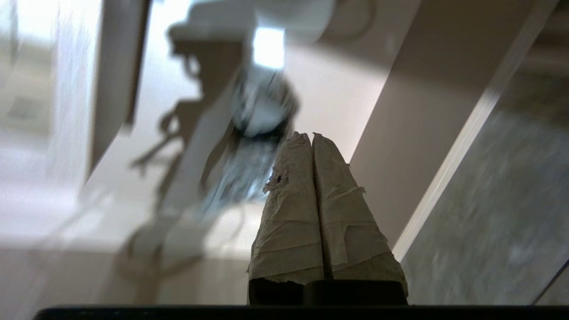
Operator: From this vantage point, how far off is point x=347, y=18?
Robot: 264 mm
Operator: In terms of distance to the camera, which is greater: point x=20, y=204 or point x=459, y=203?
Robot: point x=459, y=203
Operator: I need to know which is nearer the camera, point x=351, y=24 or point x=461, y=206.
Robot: point x=351, y=24
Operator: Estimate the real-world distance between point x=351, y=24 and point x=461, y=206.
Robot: 232 mm
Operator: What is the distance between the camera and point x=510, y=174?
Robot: 278 mm
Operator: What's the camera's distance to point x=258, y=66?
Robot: 266 mm
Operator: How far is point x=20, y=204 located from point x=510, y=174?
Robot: 470 mm
